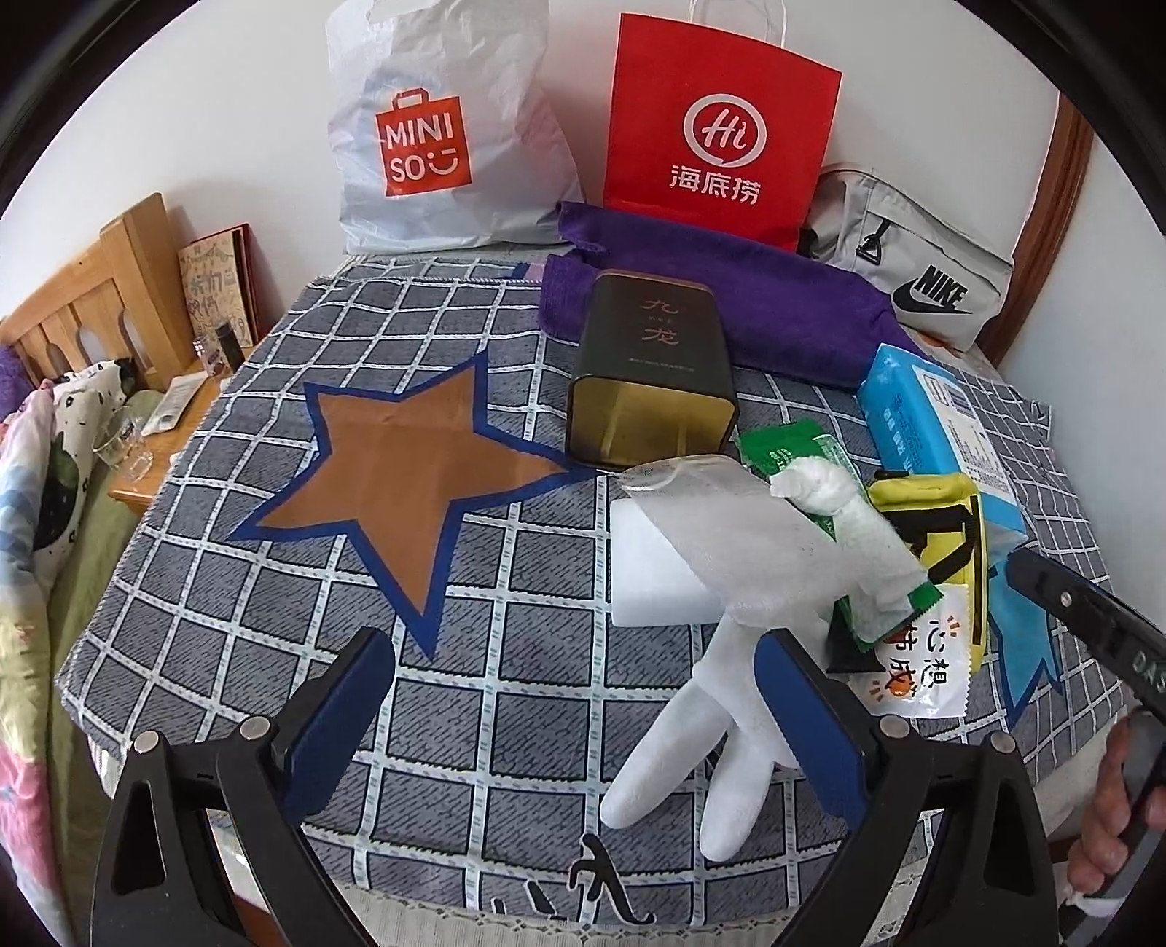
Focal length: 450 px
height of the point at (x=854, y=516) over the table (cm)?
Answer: 5.0 centimetres
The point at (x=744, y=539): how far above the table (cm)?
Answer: 5.4 centimetres
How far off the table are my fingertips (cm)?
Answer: 5.5 centimetres
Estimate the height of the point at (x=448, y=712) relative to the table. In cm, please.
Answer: 0.0 centimetres
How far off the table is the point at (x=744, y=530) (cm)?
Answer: 5.2 centimetres
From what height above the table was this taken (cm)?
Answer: 18.2 centimetres
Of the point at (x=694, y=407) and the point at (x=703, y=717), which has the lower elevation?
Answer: The point at (x=703, y=717)
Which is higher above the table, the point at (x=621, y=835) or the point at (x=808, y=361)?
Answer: The point at (x=808, y=361)
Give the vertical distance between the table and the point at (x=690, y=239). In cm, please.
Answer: 2.4 centimetres
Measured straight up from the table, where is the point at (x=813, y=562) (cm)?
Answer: 5.6 centimetres
